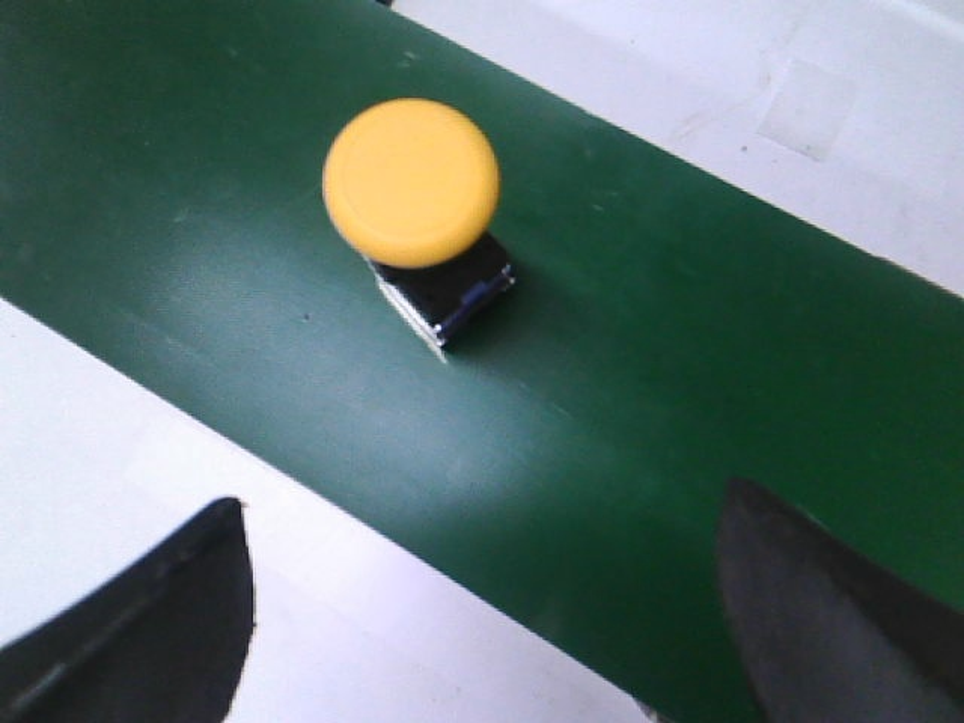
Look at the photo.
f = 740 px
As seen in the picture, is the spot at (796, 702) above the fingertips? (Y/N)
N
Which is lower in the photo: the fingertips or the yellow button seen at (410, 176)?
the fingertips
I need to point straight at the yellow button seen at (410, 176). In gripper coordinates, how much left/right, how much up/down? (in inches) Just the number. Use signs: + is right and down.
(-0.7, -1.9)
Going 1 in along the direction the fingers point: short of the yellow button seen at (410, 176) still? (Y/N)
Y
